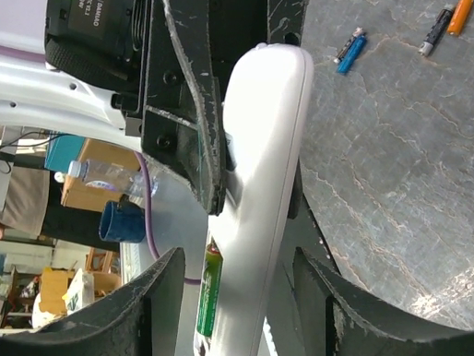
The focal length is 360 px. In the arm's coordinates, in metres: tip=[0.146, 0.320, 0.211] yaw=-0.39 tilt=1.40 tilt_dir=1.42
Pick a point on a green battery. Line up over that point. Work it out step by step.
Green battery: at (212, 262)
Spot straight below the gripper: (237, 254)
Offset right in the image ≈ 0.001 m
Offset up in the image ≈ -0.005 m
Image right, in the arm's axes = (cos(yaw), sin(yaw)) = (cos(-0.39), sin(-0.39)) = (0.925, -0.380)
Image up, in the arm's axes = (-sin(yaw), cos(yaw)) = (0.380, 0.925)
Move = offset right × image right + offset up × image up = 0.001 × (0.925, -0.380) + (-0.005) × (0.380, 0.925) = (-0.001, -0.005) m
Target = tip + move = (0.146, 0.320) + (-0.001, -0.005) = (0.145, 0.315) m
Distance to move = √((-0.001)² + (-0.005)²) = 0.005 m
Lined up already (within 0.02 m)? 0.005 < 0.02, so yes
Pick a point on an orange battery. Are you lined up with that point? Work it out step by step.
Orange battery: at (460, 8)
Spot straight below the gripper: (237, 254)
Offset right in the image ≈ 0.058 m
Offset up in the image ≈ 0.226 m
Image right, in the arm's axes = (cos(yaw), sin(yaw)) = (cos(-0.39), sin(-0.39)) = (0.925, -0.380)
Image up, in the arm's axes = (-sin(yaw), cos(yaw)) = (0.380, 0.925)
Move = offset right × image right + offset up × image up = 0.058 × (0.925, -0.380) + 0.226 × (0.380, 0.925) = (0.140, 0.187) m
Target = tip + move = (0.146, 0.320) + (0.140, 0.187) = (0.286, 0.507) m
Distance to move = √(0.140² + 0.187²) = 0.234 m
Lined up (within 0.02 m)? 0.234 ≥ 0.02, so no
